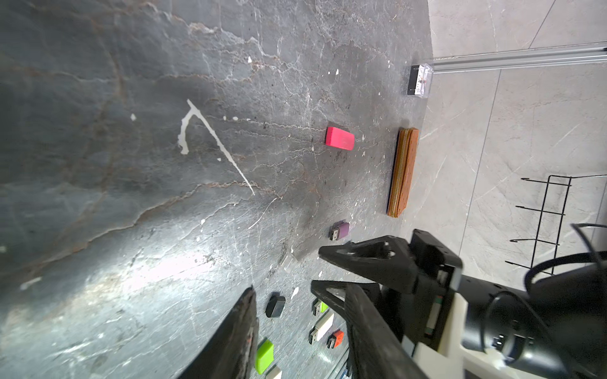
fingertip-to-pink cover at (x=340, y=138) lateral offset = right by 4.0 centimetres
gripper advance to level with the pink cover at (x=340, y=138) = 15.7 centimetres
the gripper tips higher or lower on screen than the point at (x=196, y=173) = lower
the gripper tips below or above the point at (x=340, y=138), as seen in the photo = below
